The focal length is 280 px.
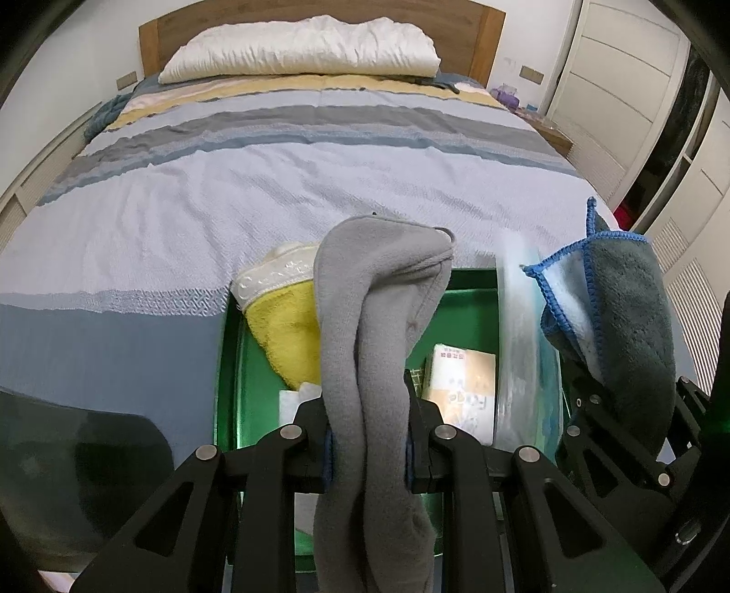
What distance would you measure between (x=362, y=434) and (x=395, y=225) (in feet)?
0.29

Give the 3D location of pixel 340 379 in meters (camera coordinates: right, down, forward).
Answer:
(-0.008, 0.021, 0.085)

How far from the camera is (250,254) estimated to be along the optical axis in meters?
0.25

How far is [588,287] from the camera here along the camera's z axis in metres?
0.12

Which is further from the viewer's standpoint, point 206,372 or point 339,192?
point 339,192

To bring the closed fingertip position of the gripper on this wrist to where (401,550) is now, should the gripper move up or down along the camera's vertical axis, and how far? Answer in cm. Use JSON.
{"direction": "down", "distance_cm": 4.6}

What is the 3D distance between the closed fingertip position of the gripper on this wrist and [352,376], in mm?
46

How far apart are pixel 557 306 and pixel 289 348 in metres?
0.16

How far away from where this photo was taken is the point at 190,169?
33.6 centimetres

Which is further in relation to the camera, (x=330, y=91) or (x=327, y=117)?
(x=330, y=91)

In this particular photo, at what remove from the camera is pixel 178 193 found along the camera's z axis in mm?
301

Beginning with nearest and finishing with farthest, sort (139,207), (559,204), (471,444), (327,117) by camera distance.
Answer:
(471,444)
(139,207)
(559,204)
(327,117)

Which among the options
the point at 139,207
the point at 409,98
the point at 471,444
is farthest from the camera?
the point at 409,98

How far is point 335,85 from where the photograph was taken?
2.080 feet

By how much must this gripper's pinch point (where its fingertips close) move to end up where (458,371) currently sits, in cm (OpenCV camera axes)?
(6.2, 0.6, 5.4)

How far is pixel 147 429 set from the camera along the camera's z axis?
6.16 inches

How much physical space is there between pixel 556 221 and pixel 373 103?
489 mm

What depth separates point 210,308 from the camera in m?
0.22

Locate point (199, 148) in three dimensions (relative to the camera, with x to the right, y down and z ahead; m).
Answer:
(-0.297, -0.290, 0.378)

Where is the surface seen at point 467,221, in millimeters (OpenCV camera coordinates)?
(119, -108, 312)

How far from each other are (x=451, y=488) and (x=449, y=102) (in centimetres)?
86.9

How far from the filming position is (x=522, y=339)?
0.639 ft

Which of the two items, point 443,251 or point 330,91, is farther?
point 330,91

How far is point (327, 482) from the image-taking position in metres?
0.07

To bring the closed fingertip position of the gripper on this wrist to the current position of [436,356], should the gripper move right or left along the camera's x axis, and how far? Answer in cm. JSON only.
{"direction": "right", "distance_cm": 4.8}

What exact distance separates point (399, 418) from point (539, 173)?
0.57 metres

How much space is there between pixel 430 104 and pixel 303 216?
57.8cm
